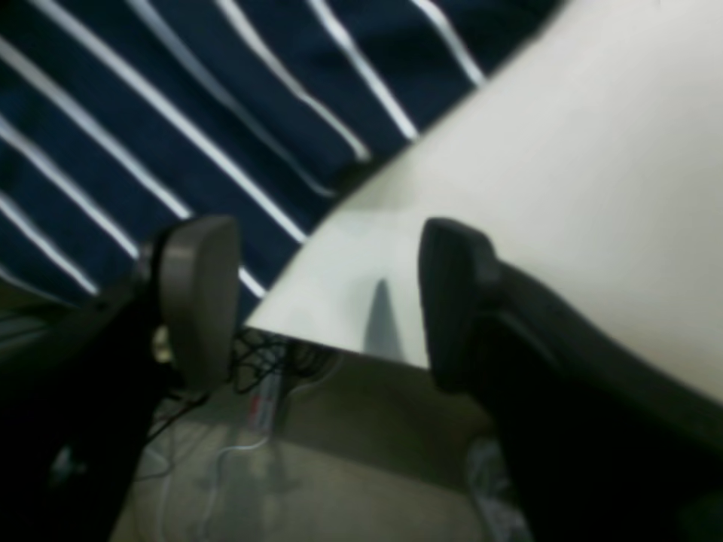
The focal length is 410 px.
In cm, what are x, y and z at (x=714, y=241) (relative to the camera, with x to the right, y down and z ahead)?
(11.1, -0.9, 14.0)

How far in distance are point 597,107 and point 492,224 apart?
4.8cm

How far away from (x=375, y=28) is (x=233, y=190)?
7.6 cm

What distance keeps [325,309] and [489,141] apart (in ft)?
0.274

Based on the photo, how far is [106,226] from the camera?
16.6 cm

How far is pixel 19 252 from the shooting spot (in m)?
0.172

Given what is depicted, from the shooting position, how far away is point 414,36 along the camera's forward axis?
0.456 feet

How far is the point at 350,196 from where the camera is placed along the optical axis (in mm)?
153

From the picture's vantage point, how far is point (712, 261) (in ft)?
0.460

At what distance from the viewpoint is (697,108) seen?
0.136m

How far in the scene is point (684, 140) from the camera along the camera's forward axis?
5.43 inches

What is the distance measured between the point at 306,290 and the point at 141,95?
0.333ft

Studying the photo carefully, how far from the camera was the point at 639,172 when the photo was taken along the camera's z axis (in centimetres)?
14.1

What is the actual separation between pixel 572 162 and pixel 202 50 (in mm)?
136

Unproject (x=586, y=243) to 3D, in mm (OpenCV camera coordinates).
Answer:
(74, -9, 145)

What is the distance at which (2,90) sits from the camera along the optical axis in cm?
16.3

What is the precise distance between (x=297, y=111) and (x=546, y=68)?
0.276 ft

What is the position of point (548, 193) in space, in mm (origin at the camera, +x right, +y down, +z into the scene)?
(62, -26, 145)
